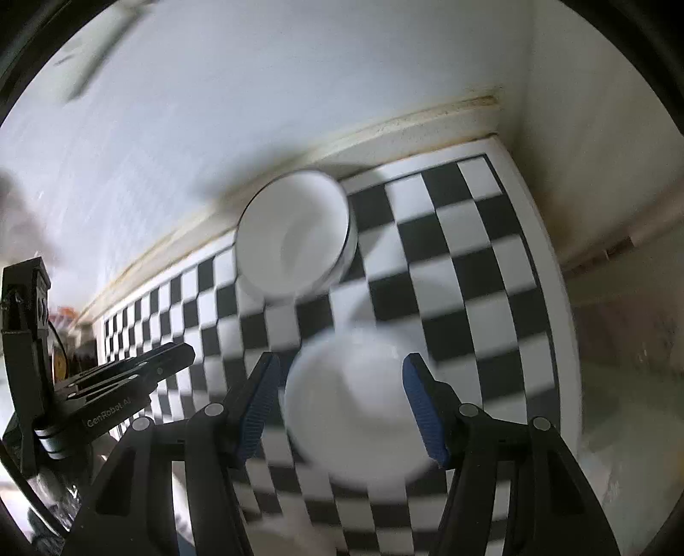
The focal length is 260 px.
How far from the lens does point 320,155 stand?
26.8 cm

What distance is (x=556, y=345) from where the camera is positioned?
0.605 ft

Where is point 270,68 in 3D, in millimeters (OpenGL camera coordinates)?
(-60, 186, -161)

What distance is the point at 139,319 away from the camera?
0.437 meters

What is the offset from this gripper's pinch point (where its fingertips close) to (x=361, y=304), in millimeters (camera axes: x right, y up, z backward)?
(19, 20, -132)

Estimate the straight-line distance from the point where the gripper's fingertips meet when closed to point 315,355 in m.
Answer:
0.150

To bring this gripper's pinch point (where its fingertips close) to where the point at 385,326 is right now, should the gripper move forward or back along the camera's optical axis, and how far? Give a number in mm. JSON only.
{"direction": "forward", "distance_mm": 120}

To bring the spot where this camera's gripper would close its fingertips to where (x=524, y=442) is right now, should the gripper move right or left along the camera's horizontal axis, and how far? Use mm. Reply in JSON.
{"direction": "right", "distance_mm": 56}

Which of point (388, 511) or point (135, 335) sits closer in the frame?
point (388, 511)

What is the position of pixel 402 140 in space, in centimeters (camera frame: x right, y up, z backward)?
(6.6, 16.0, -25.2)

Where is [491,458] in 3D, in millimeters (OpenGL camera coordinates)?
(41, -47, -53)

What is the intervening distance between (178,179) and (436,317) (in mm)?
331

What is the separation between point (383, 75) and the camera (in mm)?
188

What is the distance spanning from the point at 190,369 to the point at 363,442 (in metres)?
0.283

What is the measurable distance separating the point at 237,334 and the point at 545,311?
0.348m

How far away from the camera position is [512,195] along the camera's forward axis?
0.215 m

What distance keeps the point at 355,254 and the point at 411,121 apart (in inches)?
6.28

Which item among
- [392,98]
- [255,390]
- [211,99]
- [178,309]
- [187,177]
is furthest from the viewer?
[178,309]

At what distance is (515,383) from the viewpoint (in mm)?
195

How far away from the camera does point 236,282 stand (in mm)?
328

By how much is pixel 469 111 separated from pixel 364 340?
271mm

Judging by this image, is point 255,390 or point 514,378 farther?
point 514,378

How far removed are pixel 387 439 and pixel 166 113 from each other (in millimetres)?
386

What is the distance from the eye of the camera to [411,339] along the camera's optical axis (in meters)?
0.239

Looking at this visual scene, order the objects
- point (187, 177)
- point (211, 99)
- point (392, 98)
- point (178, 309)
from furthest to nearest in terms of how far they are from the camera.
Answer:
point (178, 309)
point (187, 177)
point (392, 98)
point (211, 99)

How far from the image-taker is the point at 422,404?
0.299 feet

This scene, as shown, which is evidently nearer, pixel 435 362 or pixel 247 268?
pixel 435 362
